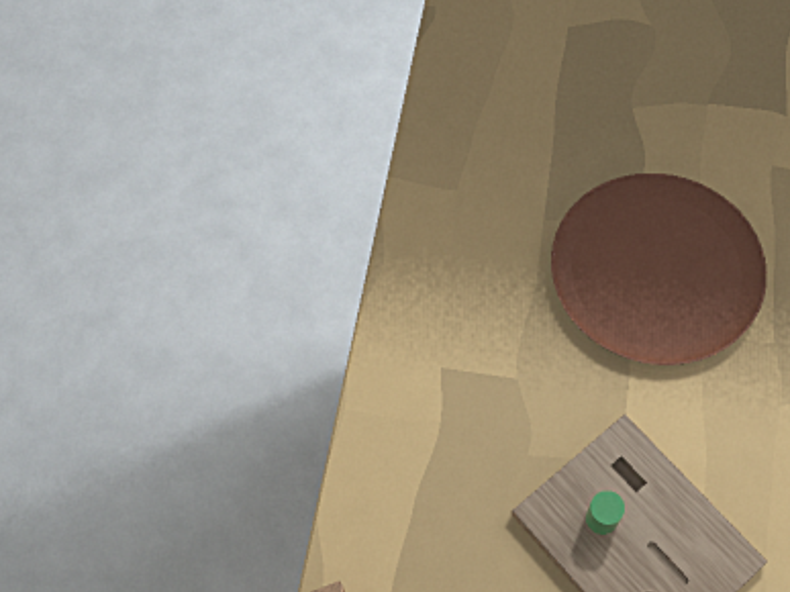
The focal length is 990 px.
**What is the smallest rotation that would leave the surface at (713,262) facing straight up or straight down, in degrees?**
0

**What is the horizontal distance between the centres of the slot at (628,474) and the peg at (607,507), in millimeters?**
30

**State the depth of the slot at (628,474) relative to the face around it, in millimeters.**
9

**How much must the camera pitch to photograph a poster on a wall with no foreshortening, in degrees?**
64

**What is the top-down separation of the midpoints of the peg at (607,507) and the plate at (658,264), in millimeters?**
164

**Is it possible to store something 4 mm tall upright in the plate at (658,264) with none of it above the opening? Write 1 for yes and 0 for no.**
1

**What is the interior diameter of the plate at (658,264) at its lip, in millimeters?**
131

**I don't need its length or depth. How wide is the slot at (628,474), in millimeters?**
9

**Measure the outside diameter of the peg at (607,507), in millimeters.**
18

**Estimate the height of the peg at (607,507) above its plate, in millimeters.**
24

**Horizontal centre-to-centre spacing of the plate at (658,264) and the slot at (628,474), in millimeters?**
136

